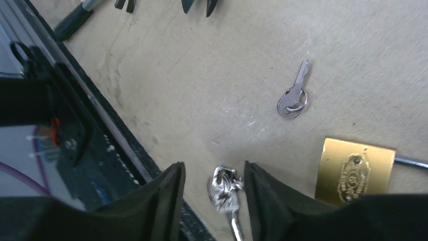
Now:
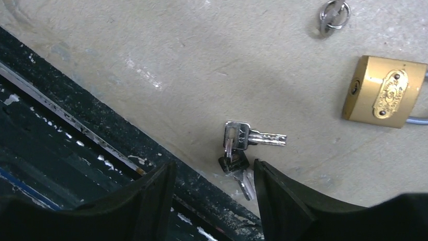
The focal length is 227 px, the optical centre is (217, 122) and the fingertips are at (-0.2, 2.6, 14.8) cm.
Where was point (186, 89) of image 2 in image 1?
[194, 153]
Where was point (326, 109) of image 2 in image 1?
[303, 184]
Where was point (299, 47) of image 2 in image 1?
[271, 125]
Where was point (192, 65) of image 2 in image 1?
[197, 135]
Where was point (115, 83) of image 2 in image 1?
[156, 144]
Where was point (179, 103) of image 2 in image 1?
[189, 162]
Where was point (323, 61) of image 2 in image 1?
[294, 138]
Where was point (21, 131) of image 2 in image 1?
[112, 168]
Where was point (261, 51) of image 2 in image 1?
[242, 127]
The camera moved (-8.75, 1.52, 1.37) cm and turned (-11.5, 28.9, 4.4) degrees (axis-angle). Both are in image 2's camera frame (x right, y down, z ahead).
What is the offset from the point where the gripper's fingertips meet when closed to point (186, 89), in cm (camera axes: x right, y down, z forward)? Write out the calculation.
Same point in image 1: (194, 153)
Lens distortion: small
Without the rotation = (194, 153) rotated by (11.5, -28.9, -4.4) degrees = (62, 115)
Parallax in x = 62 − 186 = -124 px
Pixels from centre = 62 − 217 = -155 px
Depth = (focal length × move right − pixels from centre × move ahead) ÷ parallax = (227 × (-8.75) − (-155) × 1.37) ÷ (-124) = (-1986.25 − (-212.35)) ÷ (-124) = -1773.9 ÷ (-124) = 14.3 cm
Right of the camera = (x − centre x) × depth ÷ focal length = (186 − 217) × 14.3 ÷ 227 = -2.0 cm
Down from the camera = (y − centre y) × depth ÷ focal length = (89 − 122) × 14.3 ÷ 227 = -2.1 cm
From the fingertips = (right, down, depth) − fingertips = (-2.0, -2.1, 14.3) − (-0.2, 2.6, 14.8) = (-1.8, -4.7, -0.5) cm
Between the fingers? no
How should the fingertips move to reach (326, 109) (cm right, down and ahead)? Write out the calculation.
Same point in image 1: (303, 184)
Lens distortion: small
Without the rotation = (303, 184) rotated by (11.5, -28.9, -4.4) degrees = (186, 132)
Parallax in x = 186 − 326 = -140 px
Pixels from centre = 186 − 217 = -31 px
Depth = (focal length × move right − pixels from centre × move ahead) ÷ parallax = (227 × (-8.75) − (-31) × 1.37) ÷ (-140) = (-1986.25 − (-42.47)) ÷ (-140) = -1943.78 ÷ (-140) = 13.9 cm
Right of the camera = (x − centre x) × depth ÷ focal length = (326 − 217) × 13.9 ÷ 227 = 6.7 cm
Down from the camera = (y − centre y) × depth ÷ focal length = (109 − 122) × 13.9 ÷ 227 = -0.8 cm
From the fingertips = (right, down, depth) − fingertips = (6.7, -0.8, 13.9) − (-0.2, 2.6, 14.8) = (6.9, -3.4, -0.9) cm
Between the fingers? no
